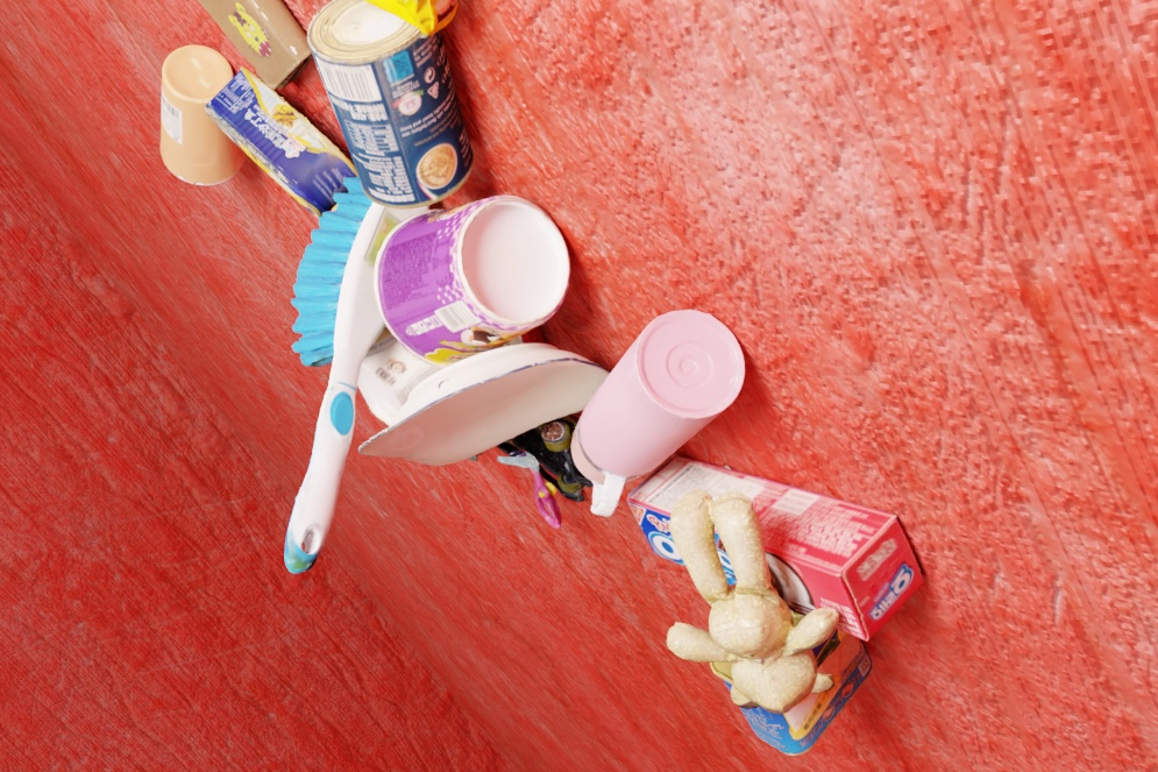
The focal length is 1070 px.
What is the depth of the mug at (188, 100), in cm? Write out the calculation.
Opposite edges: (202, 45), (202, 185)
Physical size across the view ≈ 12.7 cm
Size in pixels = 185 - 45 = 140 px
Distance = focal length × physical size / size in pixels = 1070 × 12.7 / 140 = 97.1 cm
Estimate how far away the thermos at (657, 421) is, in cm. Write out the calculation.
Opposite edges: (576, 468), (729, 329)
Physical size across the view ≈ 13.3 cm
Size in pixels = √((729 - 576)² + (468 - 329)²) = 207 px
Distance = focal length × physical size / size in pixels = 1070 × 13.3 / 207 = 68.7 cm
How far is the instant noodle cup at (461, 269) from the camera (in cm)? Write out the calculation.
Opposite edges: (375, 276), (570, 276)
Physical size across the view ≈ 12.7 cm
Size in pixels = 570 - 375 = 195 px
Distance = focal length × physical size / size in pixels = 1070 × 12.7 / 195 = 69.7 cm
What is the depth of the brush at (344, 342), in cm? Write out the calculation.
Opposite edges: (394, 210), (286, 569)
Physical size across the view ≈ 25.9 cm
Size in pixels = √((394 - 286)² + (569 - 210)²) = 375 px
Distance = focal length × physical size / size in pixels = 1070 × 25.9 / 375 = 73.9 cm
